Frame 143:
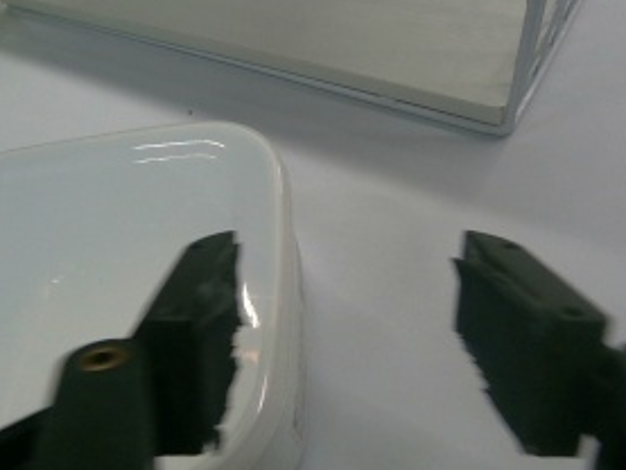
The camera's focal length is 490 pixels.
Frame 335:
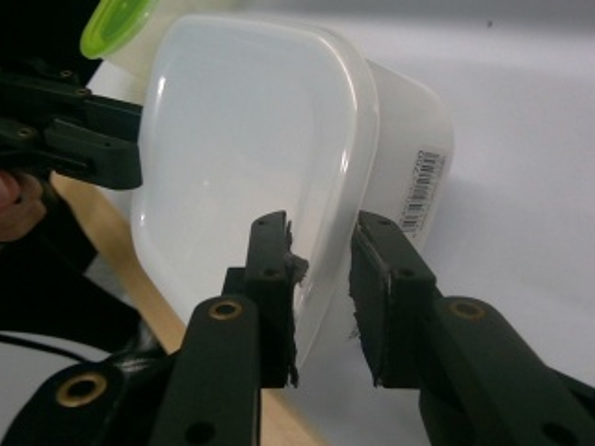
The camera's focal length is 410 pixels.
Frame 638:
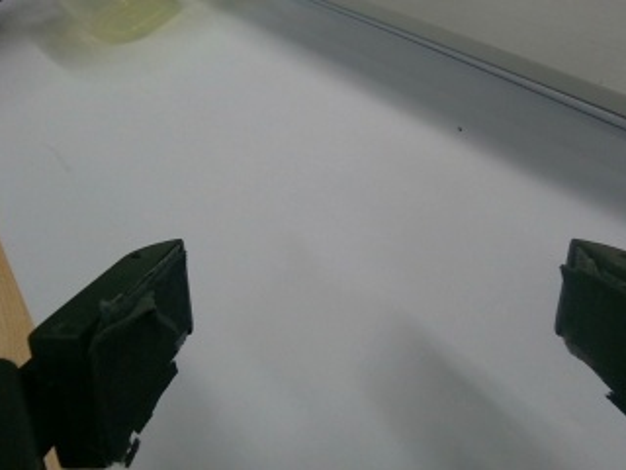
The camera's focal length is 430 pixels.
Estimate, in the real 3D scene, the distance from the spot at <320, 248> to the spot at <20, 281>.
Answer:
5.5 inches
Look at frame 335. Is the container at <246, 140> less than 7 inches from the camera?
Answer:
Yep
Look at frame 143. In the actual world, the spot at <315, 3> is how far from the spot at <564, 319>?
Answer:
10.4 inches
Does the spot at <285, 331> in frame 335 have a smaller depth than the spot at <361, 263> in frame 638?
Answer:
Yep
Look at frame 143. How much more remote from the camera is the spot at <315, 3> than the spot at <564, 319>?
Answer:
8.5 inches
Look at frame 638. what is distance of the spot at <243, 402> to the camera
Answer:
5.8 inches
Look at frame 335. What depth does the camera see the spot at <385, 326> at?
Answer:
3.0 inches
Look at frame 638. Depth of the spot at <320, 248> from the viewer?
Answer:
7.0 inches
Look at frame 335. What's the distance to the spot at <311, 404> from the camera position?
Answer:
7.0 inches
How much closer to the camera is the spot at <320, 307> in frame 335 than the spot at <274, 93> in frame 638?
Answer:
5.5 inches
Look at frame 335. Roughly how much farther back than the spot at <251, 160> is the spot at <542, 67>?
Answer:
1.5 inches
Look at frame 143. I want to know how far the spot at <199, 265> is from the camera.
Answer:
3.5 inches
